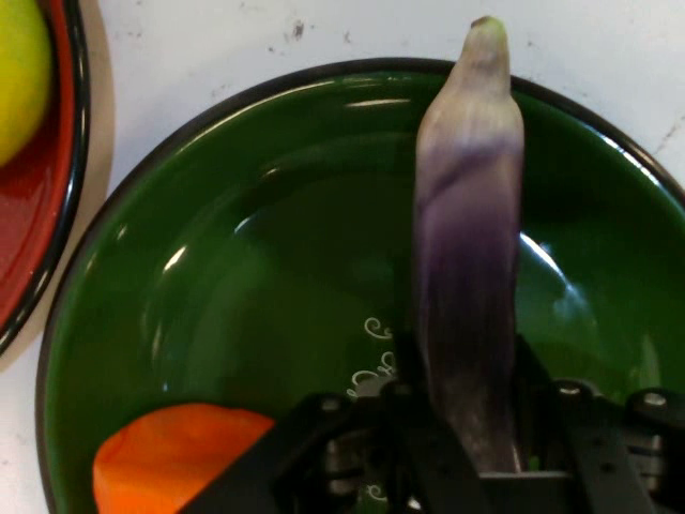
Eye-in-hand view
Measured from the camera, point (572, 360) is 22 centimeters away.
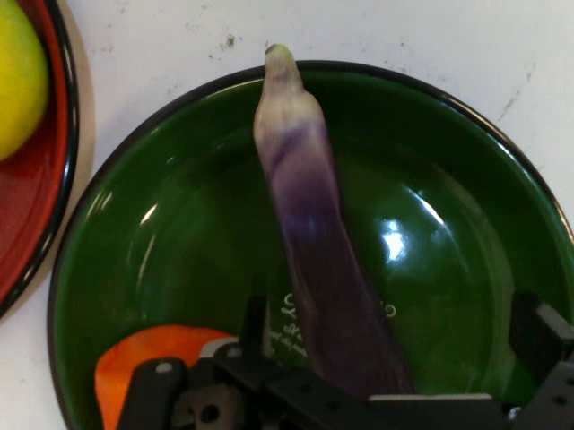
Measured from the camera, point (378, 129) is 24 centimeters away.
